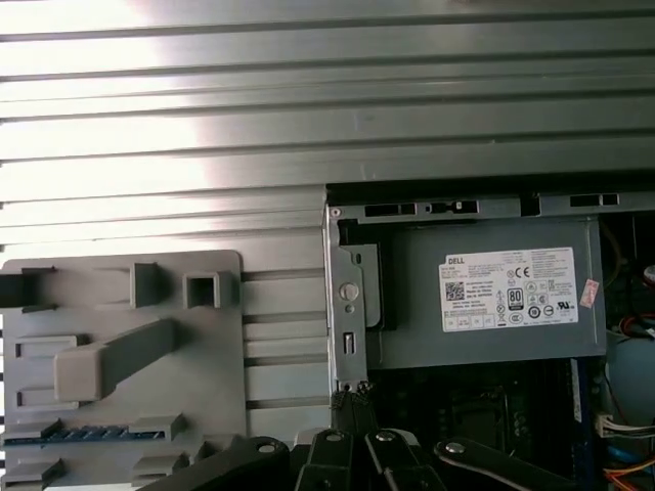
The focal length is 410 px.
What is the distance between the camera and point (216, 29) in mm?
384

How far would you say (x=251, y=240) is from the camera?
14.93 inches

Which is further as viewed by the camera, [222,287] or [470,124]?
[470,124]

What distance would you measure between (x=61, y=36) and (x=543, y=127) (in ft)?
1.54

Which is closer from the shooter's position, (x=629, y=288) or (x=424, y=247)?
(x=424, y=247)

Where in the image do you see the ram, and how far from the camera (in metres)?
[82,435], 0.349 metres

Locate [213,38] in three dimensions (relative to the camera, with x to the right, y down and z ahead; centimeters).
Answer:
(-10.7, -20.3, 38.4)

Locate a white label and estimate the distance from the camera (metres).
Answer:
[508,288], 0.225 metres

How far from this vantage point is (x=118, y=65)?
38.2 centimetres

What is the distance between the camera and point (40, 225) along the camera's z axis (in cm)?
37.6

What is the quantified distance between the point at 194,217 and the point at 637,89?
1.450ft

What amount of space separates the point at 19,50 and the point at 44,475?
1.273ft

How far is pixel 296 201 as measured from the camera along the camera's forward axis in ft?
1.25

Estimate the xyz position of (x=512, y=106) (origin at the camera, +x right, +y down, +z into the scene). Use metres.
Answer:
(0.179, -0.138, 0.386)

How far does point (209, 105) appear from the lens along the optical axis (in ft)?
1.25

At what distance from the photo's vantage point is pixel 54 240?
37.6 centimetres

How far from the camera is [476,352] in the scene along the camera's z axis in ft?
0.73

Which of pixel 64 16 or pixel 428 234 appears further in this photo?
pixel 64 16

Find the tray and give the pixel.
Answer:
(219, 358)

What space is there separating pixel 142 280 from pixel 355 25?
0.31 meters

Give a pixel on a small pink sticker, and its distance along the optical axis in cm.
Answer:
(590,296), 22.6 cm
